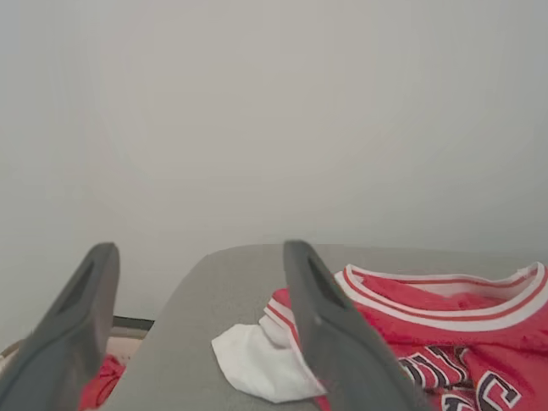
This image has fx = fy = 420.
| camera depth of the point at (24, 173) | 70.4 cm |
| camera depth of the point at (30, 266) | 74.8 cm |
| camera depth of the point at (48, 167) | 75.3 cm |
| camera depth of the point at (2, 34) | 62.6 cm |
